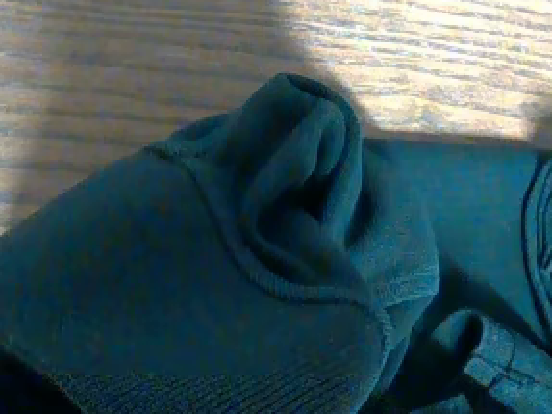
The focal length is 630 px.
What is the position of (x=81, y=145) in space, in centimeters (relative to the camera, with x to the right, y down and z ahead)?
(-7.1, -2.2, 23.3)

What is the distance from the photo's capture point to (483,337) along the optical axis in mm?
242

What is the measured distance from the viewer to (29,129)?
23.0 cm

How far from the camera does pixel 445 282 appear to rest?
0.822ft

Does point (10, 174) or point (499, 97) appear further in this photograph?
point (499, 97)

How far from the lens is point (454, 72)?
26.4 centimetres

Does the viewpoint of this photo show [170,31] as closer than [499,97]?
Yes

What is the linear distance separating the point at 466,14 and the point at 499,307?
12.3 centimetres

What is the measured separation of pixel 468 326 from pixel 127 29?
17.4 cm

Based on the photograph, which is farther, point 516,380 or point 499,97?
point 499,97

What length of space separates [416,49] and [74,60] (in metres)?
0.134

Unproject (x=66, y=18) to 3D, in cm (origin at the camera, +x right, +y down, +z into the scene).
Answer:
(-7.5, -6.7, 23.3)

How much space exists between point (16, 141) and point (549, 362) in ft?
0.737

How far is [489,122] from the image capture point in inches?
10.51

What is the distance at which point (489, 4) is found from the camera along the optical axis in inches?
10.55

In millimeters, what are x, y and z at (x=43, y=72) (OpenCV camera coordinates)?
(-83, -48, 231)

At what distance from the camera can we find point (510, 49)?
0.270 meters

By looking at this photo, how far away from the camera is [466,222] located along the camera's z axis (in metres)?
0.253

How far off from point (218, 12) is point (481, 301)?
15.5 cm

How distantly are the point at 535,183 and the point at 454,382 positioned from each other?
0.089 metres

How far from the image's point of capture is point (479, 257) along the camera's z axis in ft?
0.835
